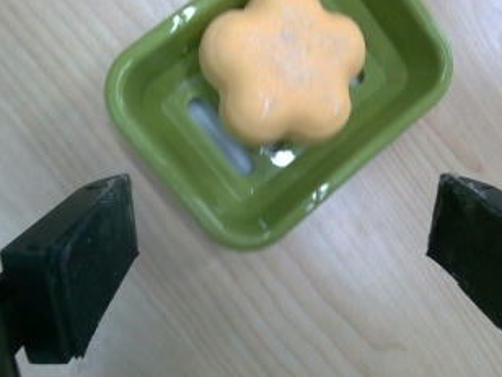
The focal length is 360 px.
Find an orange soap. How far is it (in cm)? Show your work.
Location: (282, 62)
Opposite edges: (201, 66), (362, 66)
Apparent span = 362 - 201 = 161 px
Real span ~ 5.9 cm
Depth = focal length * real span / apparent span = 360 * 5.9 / 161 = 13.2 cm
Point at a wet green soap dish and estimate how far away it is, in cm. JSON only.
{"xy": [165, 92], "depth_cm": 14.8}
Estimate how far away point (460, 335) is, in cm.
18.8
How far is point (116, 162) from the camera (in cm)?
16.0
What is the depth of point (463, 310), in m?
0.188
